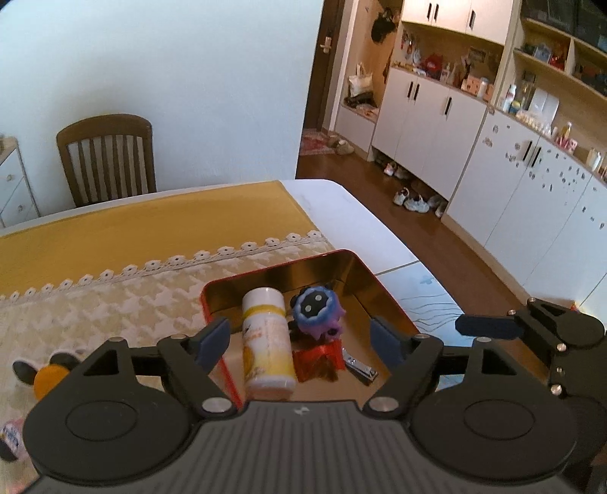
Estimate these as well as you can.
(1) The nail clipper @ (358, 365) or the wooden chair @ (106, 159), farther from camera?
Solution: Looks like the wooden chair.
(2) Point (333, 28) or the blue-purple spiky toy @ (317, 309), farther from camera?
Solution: Looks like point (333, 28).
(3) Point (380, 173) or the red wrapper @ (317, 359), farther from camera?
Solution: Looks like point (380, 173).
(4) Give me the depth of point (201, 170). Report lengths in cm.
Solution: I'd say 115.2 centimeters.
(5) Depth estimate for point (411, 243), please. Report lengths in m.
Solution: The depth is 1.732 meters.
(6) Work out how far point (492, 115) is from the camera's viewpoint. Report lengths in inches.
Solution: Roughly 53.6 inches from the viewpoint.
